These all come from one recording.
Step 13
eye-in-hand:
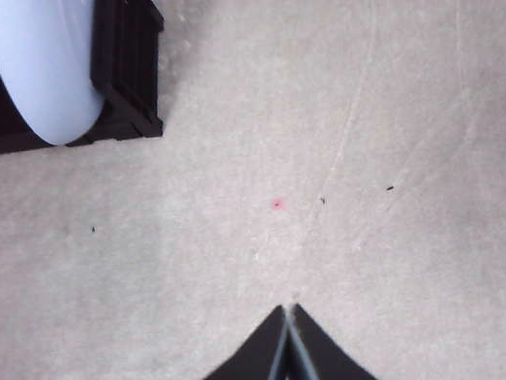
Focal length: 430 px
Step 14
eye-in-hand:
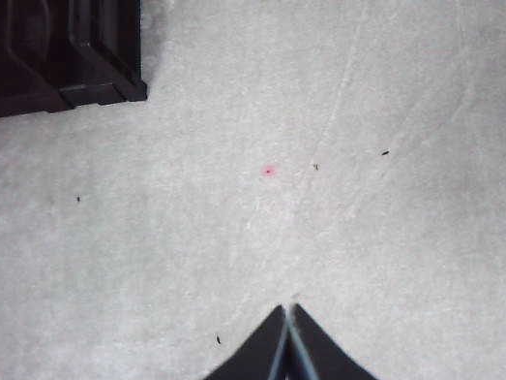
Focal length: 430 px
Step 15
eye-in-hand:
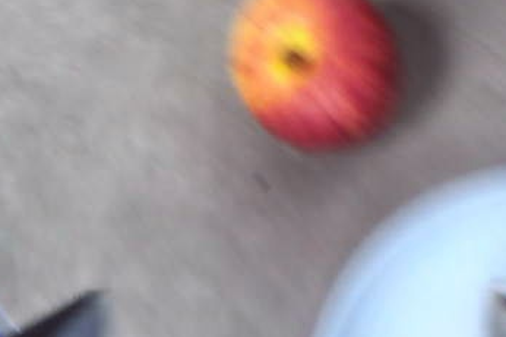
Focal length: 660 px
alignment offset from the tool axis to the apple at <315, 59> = 0.6 centimetres to the right and 1.9 centimetres up.
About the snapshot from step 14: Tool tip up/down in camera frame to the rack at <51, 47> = Up.
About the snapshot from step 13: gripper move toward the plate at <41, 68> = 14.7 centimetres to the left, 6.9 centimetres up and 16.2 centimetres forward.
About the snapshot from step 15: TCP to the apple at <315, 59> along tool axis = 16.6 centimetres.
